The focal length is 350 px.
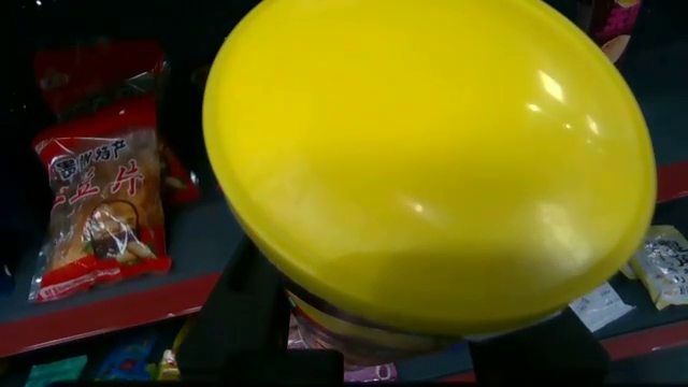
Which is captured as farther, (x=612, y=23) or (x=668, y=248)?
(x=668, y=248)

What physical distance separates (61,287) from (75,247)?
0.051 metres

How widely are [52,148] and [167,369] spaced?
516 millimetres

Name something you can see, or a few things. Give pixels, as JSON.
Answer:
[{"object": "can", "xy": [349, 330]}]

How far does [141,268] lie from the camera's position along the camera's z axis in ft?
1.380

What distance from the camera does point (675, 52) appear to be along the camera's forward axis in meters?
0.560

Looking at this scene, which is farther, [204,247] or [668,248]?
[668,248]

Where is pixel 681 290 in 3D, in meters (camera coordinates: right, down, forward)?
(0.648, 0.176, 0.666)

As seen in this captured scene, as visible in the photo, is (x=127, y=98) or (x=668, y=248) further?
(x=668, y=248)

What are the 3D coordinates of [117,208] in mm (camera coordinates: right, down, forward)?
(-286, 11, 436)

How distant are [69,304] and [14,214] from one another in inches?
10.43

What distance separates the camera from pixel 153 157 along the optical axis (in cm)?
49.3

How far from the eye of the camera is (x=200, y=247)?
0.443 meters

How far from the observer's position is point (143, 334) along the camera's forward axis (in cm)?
82.8

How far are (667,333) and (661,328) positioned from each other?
0.69 inches

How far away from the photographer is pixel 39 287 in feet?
1.431

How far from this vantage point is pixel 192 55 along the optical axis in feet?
1.778

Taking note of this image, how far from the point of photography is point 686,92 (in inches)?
18.71
